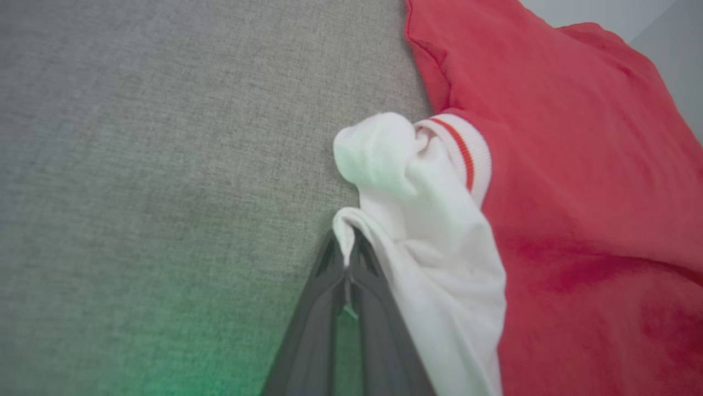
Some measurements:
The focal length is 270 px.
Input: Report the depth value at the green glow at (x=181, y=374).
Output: Roughly 7.5 centimeters.
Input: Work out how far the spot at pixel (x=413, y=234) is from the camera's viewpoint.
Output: The depth is 9.8 centimeters.
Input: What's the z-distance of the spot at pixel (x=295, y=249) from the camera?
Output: 9.2 centimeters or so.
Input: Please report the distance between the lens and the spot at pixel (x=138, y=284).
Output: Roughly 7.8 centimeters from the viewpoint.
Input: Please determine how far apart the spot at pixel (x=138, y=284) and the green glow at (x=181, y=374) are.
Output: ~2.9 centimeters
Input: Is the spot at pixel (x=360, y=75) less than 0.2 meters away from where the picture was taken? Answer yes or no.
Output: Yes.
